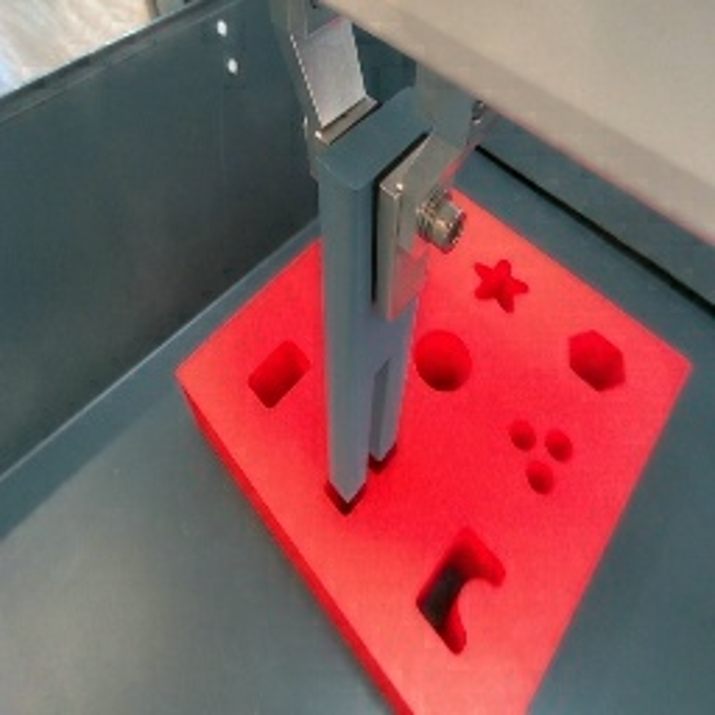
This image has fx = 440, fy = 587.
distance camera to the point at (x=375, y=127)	4.8 in
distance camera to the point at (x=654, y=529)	10.7 in
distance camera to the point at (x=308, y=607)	10.0 in
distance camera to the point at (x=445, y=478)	9.3 in
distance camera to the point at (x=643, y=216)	14.5 in
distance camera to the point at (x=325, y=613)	9.9 in
